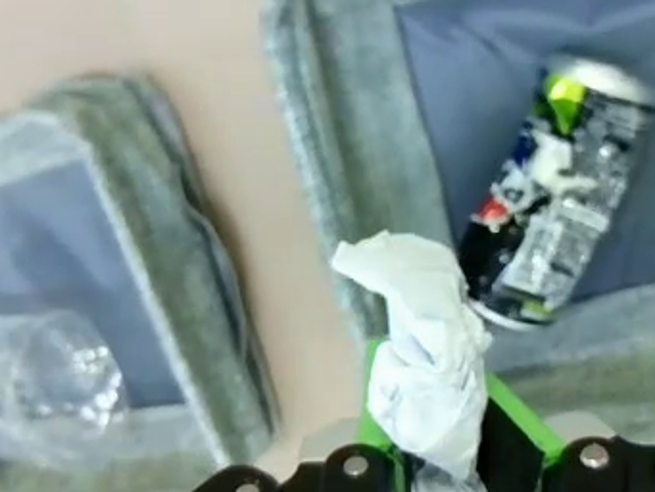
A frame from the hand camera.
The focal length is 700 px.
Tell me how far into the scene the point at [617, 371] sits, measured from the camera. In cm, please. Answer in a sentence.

It's about 31 centimetres away.

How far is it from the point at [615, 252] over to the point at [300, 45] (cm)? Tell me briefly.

About 17 centimetres apart.

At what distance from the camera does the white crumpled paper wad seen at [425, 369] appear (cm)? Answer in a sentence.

It's 12 centimetres away.

